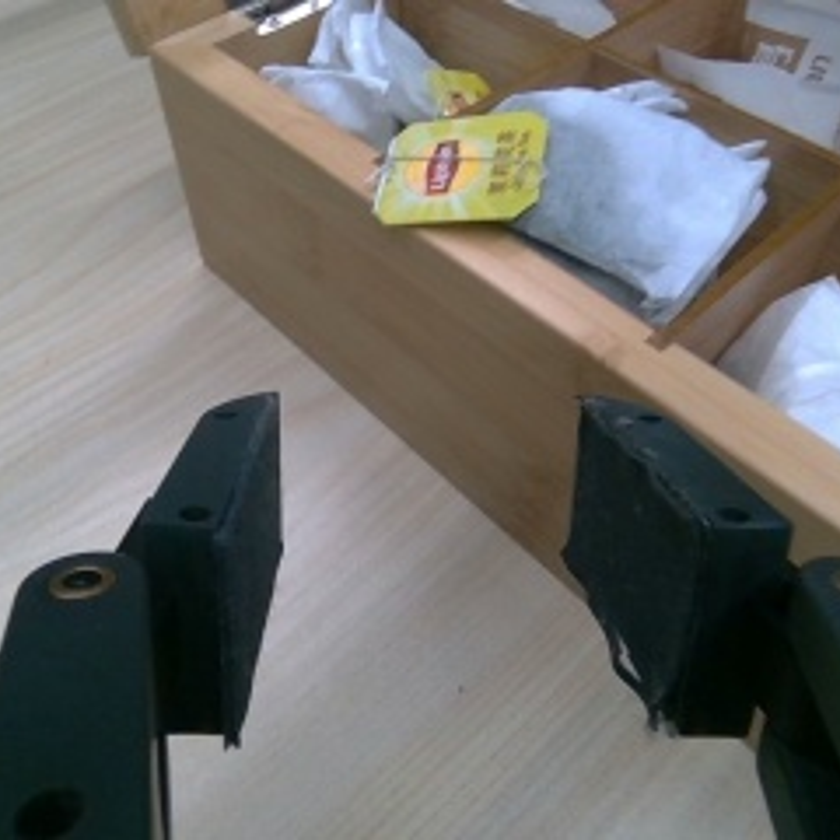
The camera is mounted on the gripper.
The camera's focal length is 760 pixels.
A grasp on the yellow Lipton tag at (x=463, y=166) requires a jaw opening of about 1.3 in.
The distance from the camera to the tea bag at (x=649, y=204) is 5.5 in.
The depth of the yellow Lipton tag at (x=463, y=166) is 5.9 in.
